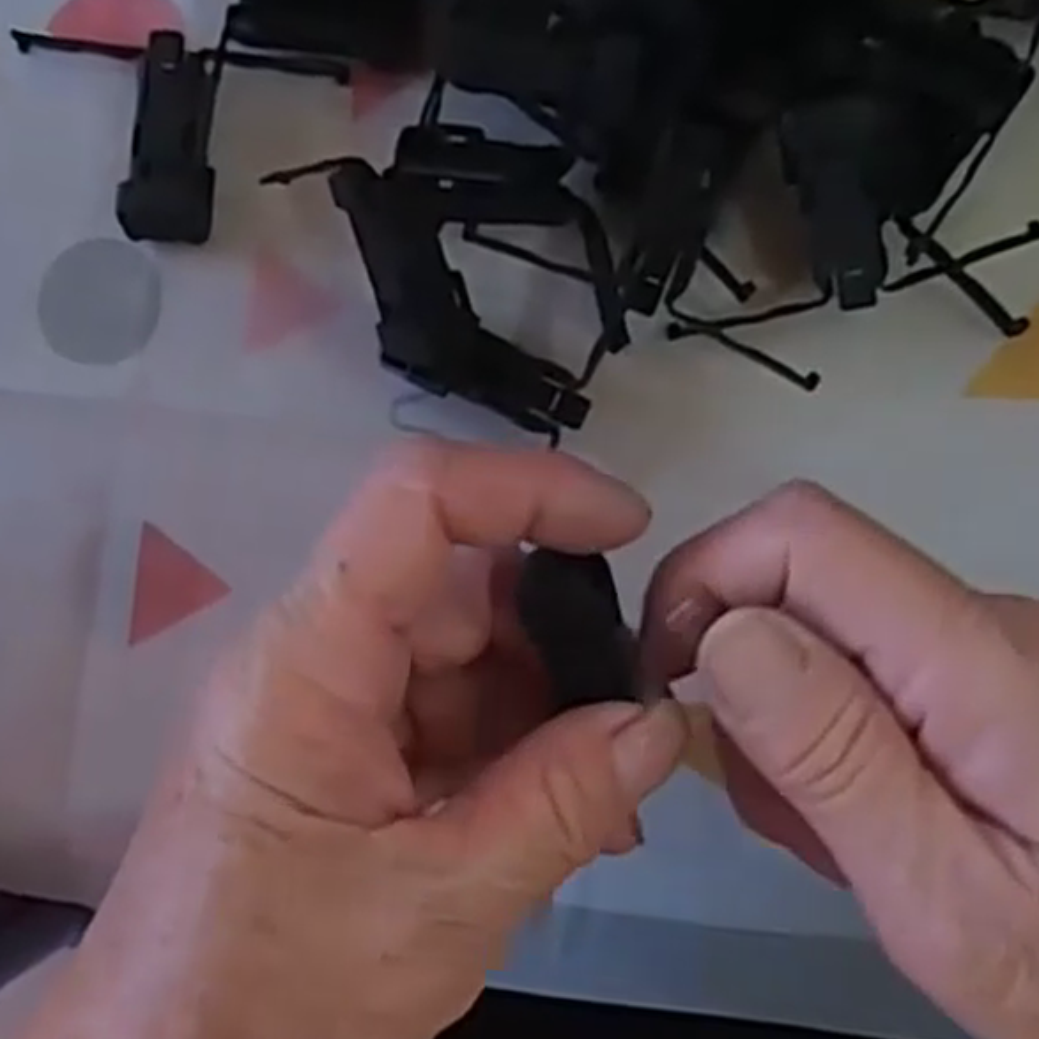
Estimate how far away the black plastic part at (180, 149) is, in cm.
31.6
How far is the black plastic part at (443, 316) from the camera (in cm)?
29.4
